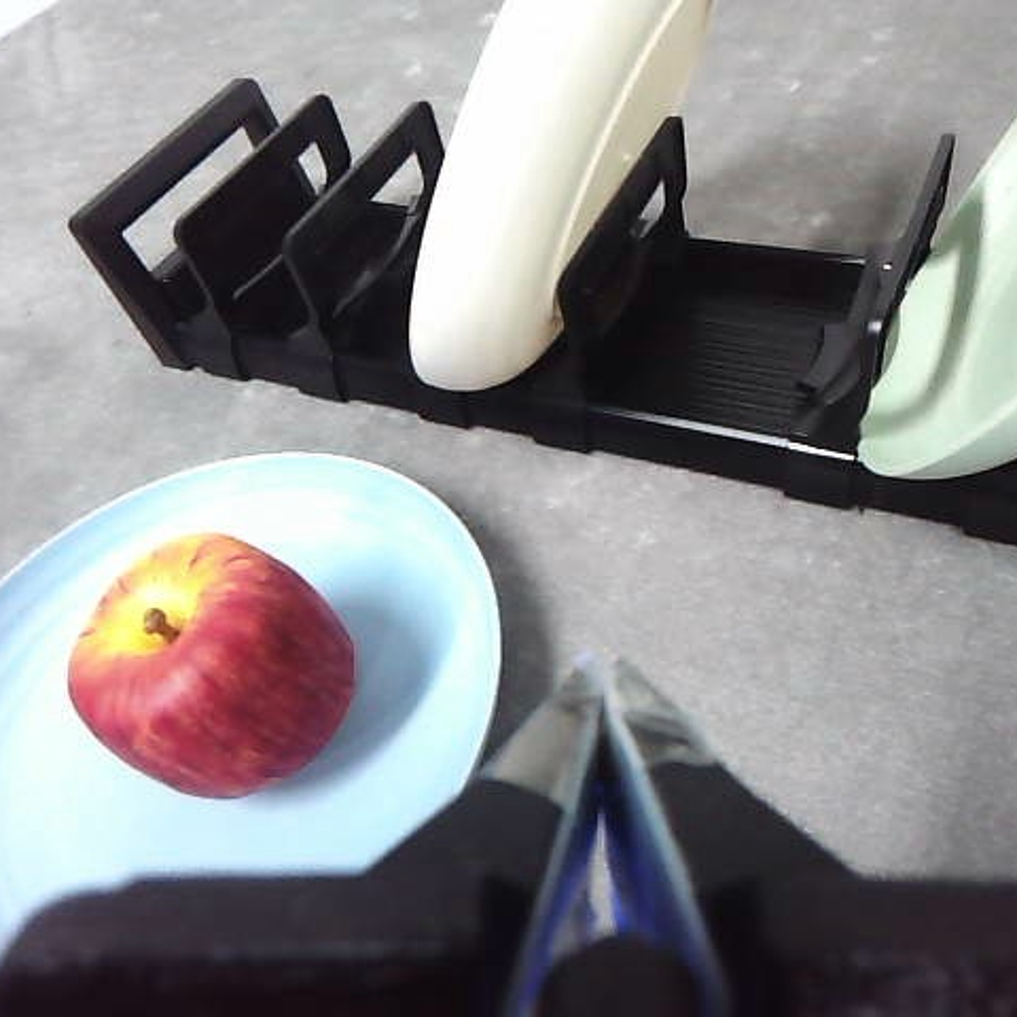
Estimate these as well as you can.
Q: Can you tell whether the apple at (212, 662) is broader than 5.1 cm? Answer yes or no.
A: yes
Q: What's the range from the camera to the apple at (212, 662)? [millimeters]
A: ~248 mm
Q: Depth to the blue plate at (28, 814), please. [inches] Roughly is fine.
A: ~12 in
